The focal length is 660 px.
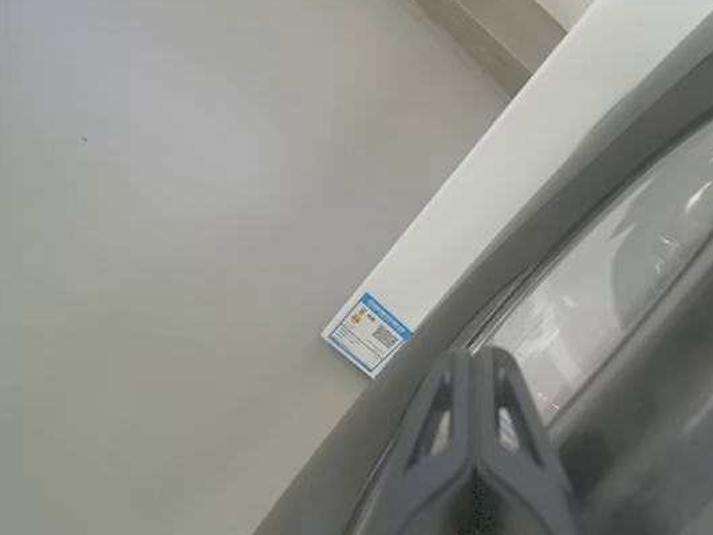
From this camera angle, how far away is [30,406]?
2.183ft

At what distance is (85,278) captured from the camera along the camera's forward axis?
0.76 metres

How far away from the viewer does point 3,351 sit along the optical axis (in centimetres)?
68.1

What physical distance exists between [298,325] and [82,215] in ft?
0.90

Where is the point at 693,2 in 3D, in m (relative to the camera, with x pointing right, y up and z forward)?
(0.213, 0.169, 0.381)

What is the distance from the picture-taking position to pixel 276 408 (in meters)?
0.79

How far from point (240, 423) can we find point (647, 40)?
1.886 ft

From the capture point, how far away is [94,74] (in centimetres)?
90.6

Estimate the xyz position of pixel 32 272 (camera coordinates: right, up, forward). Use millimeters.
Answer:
(-328, -6, 737)

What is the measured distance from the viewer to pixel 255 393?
0.79 m

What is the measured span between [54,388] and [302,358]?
26.4 cm

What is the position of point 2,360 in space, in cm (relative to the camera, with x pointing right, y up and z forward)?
(-32.9, -8.7, 67.7)

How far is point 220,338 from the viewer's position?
0.81 metres

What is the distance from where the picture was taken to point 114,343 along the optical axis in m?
0.74

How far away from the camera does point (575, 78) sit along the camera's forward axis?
442mm
